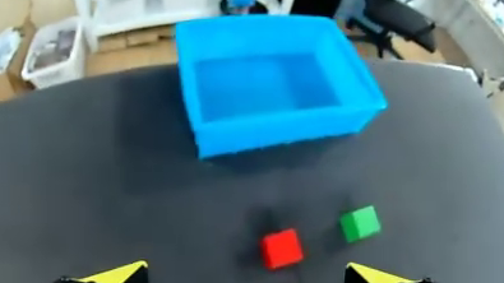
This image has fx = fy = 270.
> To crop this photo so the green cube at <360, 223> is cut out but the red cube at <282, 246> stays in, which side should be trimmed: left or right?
right
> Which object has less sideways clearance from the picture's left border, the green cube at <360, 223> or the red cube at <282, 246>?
the red cube
